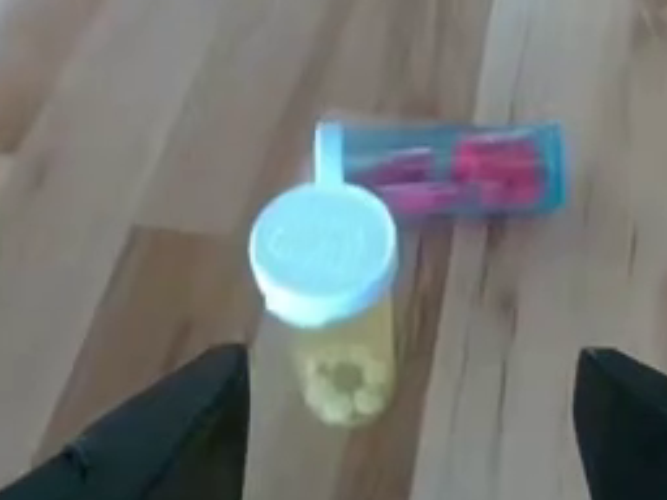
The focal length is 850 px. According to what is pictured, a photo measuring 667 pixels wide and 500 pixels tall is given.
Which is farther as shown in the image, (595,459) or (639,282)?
(639,282)

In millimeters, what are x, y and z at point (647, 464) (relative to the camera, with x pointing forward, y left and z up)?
(87, -33, -22)

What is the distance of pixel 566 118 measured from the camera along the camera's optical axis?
0.801ft

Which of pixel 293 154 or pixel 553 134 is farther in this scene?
pixel 293 154

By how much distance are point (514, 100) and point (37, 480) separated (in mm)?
207

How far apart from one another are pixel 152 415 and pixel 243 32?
0.214 m

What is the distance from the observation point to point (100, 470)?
7.1cm

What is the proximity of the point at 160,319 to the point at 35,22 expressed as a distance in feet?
0.435

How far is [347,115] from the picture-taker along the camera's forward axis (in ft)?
0.829

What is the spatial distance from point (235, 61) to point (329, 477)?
140mm

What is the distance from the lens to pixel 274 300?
0.151 metres

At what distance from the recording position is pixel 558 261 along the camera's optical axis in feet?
0.713

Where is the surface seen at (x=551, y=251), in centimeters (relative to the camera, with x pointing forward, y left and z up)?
(21.9, -5.7, 0.0)

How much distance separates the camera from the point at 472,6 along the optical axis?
0.274 metres

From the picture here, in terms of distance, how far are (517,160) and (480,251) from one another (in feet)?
0.084

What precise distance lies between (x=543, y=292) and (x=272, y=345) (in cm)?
7.0

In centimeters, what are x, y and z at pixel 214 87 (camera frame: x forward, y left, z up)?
(26.4, 3.7, 5.1)

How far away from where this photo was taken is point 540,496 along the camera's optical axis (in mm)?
185

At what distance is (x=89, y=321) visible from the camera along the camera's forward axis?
221 mm

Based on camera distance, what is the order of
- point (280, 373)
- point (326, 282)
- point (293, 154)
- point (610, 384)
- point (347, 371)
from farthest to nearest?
point (293, 154), point (280, 373), point (347, 371), point (326, 282), point (610, 384)

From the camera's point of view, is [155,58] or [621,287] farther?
[155,58]

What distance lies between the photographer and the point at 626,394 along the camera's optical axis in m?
0.091

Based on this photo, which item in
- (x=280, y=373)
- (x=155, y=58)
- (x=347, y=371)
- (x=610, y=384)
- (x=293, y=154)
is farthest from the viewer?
(x=155, y=58)
